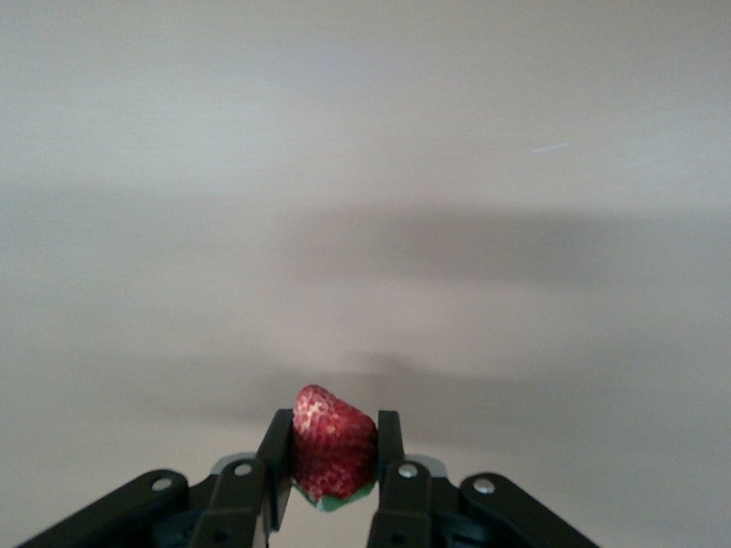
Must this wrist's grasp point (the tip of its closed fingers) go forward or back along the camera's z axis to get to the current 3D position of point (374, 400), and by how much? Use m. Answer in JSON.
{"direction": "forward", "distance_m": 0.043}

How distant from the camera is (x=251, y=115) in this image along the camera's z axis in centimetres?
18.2

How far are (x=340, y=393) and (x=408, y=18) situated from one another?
162mm

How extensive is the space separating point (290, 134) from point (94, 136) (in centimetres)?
8.5

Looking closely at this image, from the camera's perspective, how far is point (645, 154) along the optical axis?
0.178 meters

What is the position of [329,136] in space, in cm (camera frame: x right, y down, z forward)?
(-1.6, -5.8, 18.2)

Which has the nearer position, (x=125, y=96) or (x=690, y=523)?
(x=125, y=96)

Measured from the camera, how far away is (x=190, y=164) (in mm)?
187

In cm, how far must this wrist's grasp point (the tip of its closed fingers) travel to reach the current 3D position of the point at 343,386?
4.3

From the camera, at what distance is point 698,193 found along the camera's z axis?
0.180 m

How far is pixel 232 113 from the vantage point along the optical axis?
0.182m

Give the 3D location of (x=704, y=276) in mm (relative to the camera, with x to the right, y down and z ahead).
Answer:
(144, 0, 187)

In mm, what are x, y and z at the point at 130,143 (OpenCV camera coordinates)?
(-101, -56, 187)

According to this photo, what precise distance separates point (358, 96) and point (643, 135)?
0.116m

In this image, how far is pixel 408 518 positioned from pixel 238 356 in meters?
0.133

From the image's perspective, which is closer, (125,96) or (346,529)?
(125,96)

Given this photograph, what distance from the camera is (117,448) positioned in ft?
0.717

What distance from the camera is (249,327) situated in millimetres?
202

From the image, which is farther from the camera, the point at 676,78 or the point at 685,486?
the point at 685,486

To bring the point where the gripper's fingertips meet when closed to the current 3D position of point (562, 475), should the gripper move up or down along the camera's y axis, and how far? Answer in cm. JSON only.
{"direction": "down", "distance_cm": 3.6}

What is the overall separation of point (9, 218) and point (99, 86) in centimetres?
7.4

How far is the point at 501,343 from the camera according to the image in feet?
0.649

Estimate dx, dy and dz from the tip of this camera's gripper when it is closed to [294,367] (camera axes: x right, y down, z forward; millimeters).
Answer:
(-24, -17, 41)

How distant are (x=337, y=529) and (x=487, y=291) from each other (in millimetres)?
142

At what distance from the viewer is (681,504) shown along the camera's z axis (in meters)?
0.211
